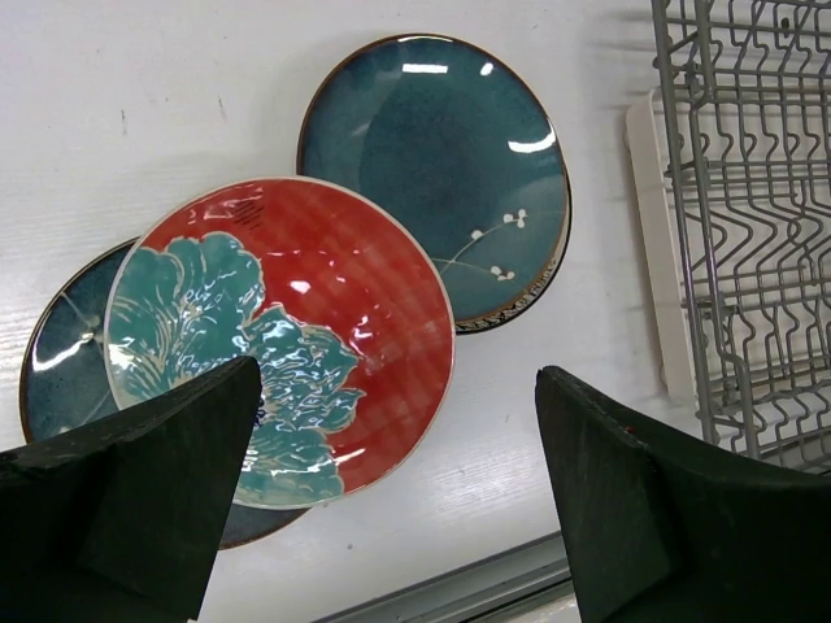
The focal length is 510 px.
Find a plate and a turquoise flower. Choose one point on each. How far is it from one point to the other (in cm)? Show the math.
Plate: at (292, 273), depth ≈ 32.8 cm
Turquoise flower: at (186, 314), depth ≈ 32.0 cm
Gap in the image plane ≈ 7.1 cm
Depth gap = 32.8 - 32.0 = 0.8 cm
Straight-line distance = sqrt(gap in the image plane^2 + depth gap^2) = sqrt(7.1^2 + 0.8^2) = 7.1 cm
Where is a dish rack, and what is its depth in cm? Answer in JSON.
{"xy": [731, 148], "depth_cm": 46.2}
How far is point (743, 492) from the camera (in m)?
0.056
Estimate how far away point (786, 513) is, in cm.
4.9
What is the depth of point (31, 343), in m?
0.295
